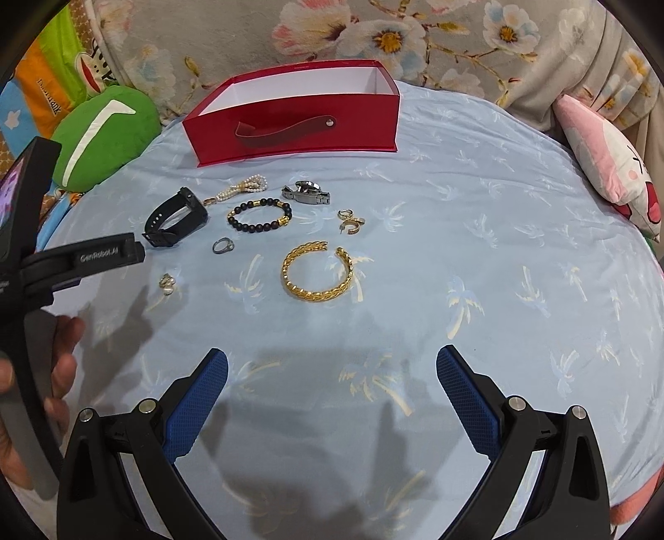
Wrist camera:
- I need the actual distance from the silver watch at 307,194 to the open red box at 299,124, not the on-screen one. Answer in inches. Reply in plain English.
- Taking depth into account, the silver watch at 307,194 and the open red box at 299,124 are 4.6 in apart.
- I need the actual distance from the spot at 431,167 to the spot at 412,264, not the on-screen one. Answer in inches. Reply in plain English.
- Taking depth into account, the spot at 431,167 and the spot at 412,264 are 7.4 in apart.
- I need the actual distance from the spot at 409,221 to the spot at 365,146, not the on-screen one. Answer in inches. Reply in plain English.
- Taking depth into account, the spot at 409,221 and the spot at 365,146 are 6.6 in apart.
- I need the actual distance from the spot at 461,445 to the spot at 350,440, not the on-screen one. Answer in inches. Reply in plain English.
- Taking depth into account, the spot at 461,445 and the spot at 350,440 are 2.9 in apart.
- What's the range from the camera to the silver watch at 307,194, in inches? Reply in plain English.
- Relative to the camera, the silver watch at 307,194 sits at a depth of 10.6 in.
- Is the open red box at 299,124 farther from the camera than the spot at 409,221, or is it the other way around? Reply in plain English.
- Of the two, the open red box at 299,124 and the spot at 409,221, the farther is the open red box at 299,124.
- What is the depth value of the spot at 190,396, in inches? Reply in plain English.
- In this image, the depth of the spot at 190,396 is roughly 2.9 in.
